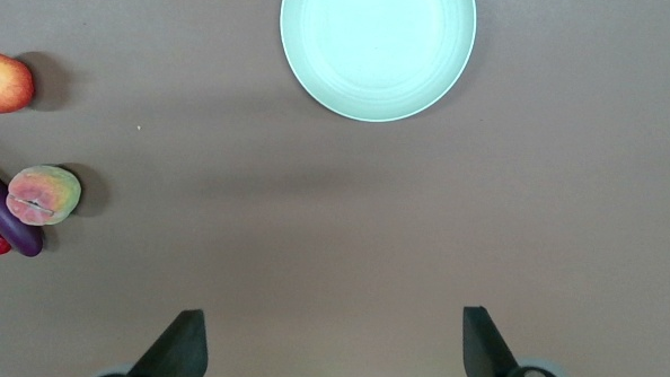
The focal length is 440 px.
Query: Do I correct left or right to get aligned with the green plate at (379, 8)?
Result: right
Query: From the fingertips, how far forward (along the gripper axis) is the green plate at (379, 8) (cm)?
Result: 37.6 centimeters
